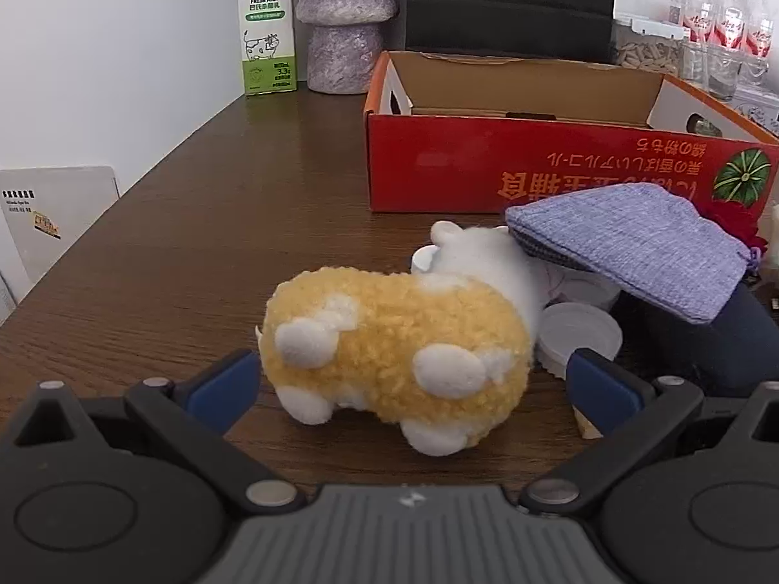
- If the purple cloth pouch were pushed a little toward the right edge of the frame, would it get farther from the centre?
= yes
- After turning the image 90 degrees clockwise, is the yellow-and-white plush toy above or below the white lid?
= above
- For someone standing opposite the camera and facing it, is the white lid to their left or right of the yellow-and-white plush toy?
= left
- If you rotated this photo by 180 degrees, would the white lid be the lower of the two, compared with the purple cloth pouch?
= no
